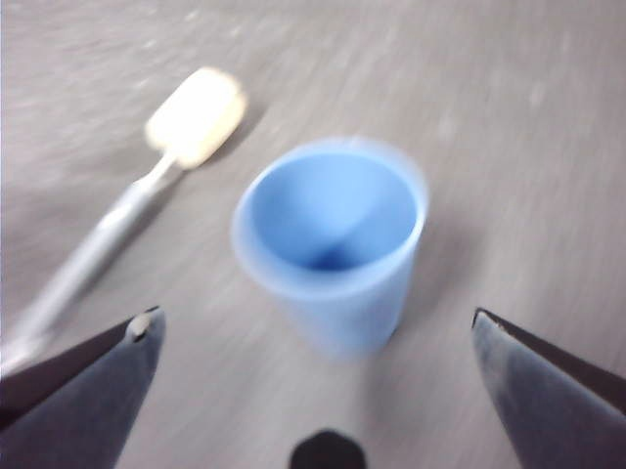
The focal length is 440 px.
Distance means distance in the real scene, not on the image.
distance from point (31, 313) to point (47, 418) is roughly 0.27 metres
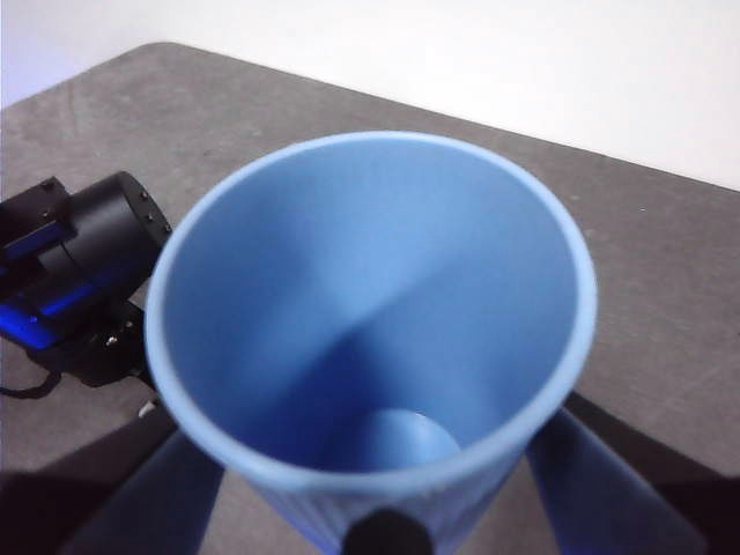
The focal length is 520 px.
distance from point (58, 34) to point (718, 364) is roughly 1.18 metres
